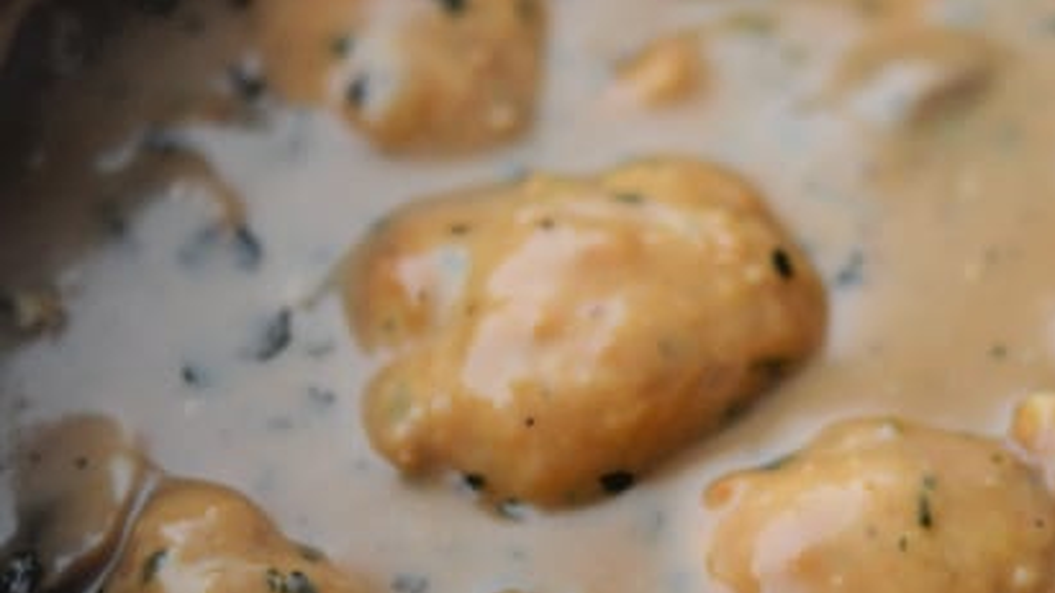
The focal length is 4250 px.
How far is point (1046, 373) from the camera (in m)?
0.442
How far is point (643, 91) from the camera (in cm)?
46.6
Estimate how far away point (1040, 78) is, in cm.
47.3
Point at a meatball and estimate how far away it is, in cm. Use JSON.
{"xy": [573, 324], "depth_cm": 42.7}
